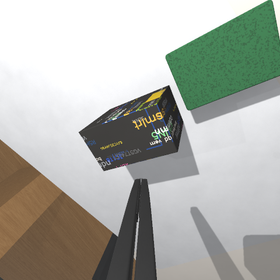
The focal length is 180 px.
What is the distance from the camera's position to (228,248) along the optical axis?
351 mm

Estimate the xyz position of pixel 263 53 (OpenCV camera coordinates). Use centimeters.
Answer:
(11.9, -8.4, 15.9)

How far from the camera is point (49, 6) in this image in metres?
0.23

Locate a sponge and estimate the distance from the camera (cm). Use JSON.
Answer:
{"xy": [229, 57], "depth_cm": 17.0}

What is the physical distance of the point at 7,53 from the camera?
28.4 cm

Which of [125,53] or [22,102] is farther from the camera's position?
[22,102]

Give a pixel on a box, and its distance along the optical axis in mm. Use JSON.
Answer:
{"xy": [136, 130], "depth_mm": 184}

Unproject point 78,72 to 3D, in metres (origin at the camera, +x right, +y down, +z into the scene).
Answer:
(-0.087, -0.097, 0.264)

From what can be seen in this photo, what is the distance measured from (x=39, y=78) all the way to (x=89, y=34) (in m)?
0.11

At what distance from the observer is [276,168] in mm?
242

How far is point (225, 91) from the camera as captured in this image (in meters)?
0.18

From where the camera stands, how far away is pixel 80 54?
0.25 metres

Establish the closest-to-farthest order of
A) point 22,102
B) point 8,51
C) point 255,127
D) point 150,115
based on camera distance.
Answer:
point 150,115
point 255,127
point 8,51
point 22,102

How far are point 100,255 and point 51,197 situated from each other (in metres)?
1.34

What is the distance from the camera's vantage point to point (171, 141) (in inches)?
6.99

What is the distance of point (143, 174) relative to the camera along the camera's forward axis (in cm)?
32.1

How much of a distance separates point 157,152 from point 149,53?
12.7 cm

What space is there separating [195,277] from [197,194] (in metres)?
0.28

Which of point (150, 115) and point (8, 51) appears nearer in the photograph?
point (150, 115)
